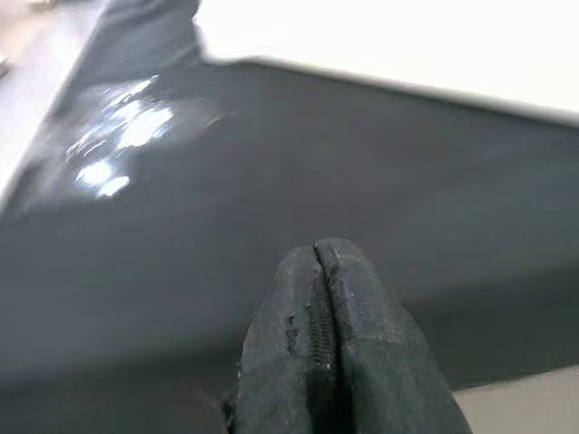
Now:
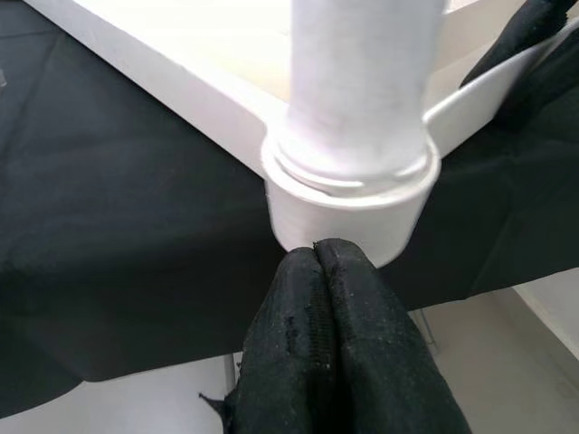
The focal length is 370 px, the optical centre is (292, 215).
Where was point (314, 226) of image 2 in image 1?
out of view
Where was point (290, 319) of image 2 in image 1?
on the gripper
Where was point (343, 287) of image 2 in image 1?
on the gripper
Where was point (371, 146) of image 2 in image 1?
out of view
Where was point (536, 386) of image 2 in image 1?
out of view
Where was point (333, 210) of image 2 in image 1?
out of view
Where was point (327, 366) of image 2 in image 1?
on the gripper
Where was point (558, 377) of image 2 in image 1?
out of view
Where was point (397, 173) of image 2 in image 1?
out of view
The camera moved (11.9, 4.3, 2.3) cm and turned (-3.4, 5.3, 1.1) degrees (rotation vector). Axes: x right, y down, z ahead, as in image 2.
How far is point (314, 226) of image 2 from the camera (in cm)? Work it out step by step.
Same point in image 1: out of view, so can't triangulate
Estimated depth ≈ 10.5 cm
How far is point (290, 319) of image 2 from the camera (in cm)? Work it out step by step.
Same point in image 1: it moves with the camera, so can't triangulate
Estimated depth ≈ 6.3 cm
